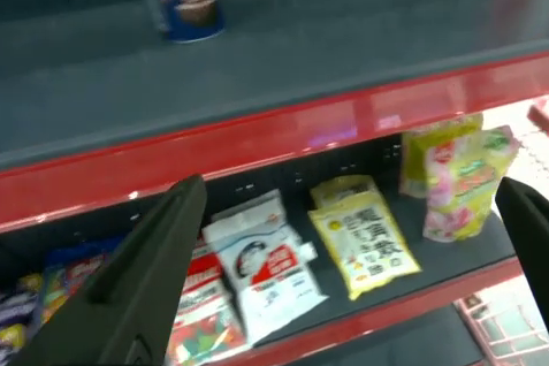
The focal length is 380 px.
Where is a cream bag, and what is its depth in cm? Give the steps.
Pixel: (359, 241)
Opposite edges: (331, 257), (398, 225)
Apparent size = √((398 - 331)² + (257 - 225)²) = 74 px
Physical size ≈ 13.7 cm
Distance from the camera = focal length × physical size / apparent size = 380 × 13.7 / 74 = 70.4 cm
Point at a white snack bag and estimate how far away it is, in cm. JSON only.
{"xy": [264, 268], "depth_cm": 62.1}
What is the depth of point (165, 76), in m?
0.324
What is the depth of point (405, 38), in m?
0.345
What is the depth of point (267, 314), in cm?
59.1
